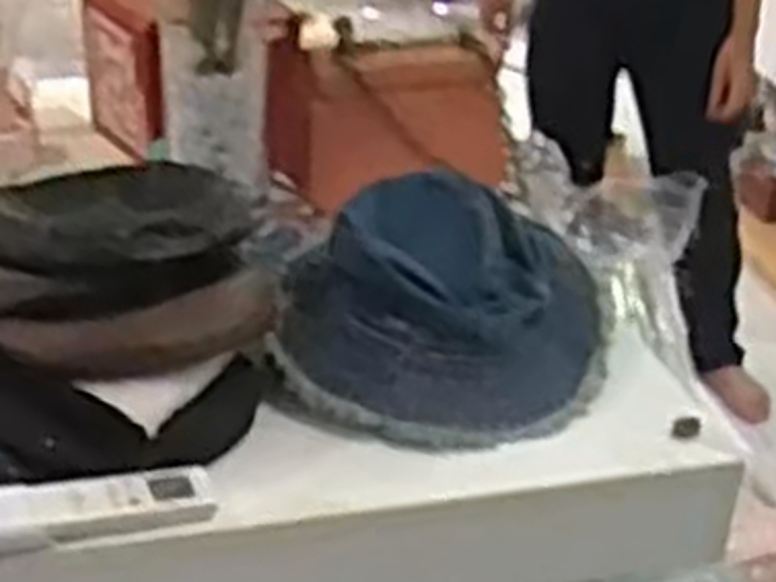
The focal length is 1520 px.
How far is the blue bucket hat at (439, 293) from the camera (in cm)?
124.3
